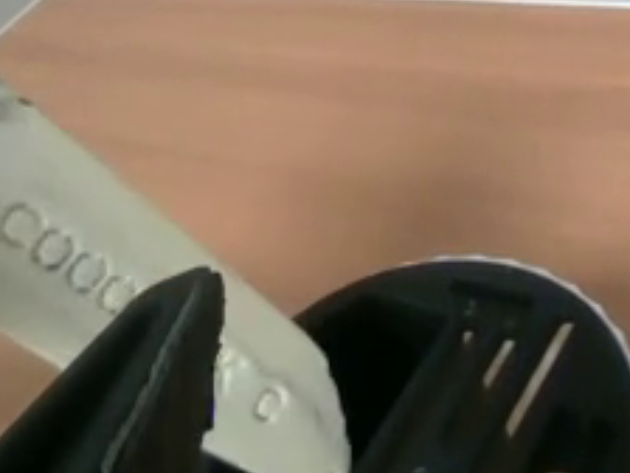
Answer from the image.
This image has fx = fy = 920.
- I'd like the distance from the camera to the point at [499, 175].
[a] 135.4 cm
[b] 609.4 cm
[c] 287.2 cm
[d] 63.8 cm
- d
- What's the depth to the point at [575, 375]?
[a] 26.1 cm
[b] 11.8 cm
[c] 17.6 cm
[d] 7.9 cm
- a
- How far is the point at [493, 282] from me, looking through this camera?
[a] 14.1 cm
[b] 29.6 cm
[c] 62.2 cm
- b
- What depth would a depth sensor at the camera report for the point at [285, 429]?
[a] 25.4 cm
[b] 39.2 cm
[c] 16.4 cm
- a
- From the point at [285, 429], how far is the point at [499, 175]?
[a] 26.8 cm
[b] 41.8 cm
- b
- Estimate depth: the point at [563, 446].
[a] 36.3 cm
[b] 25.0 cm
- b
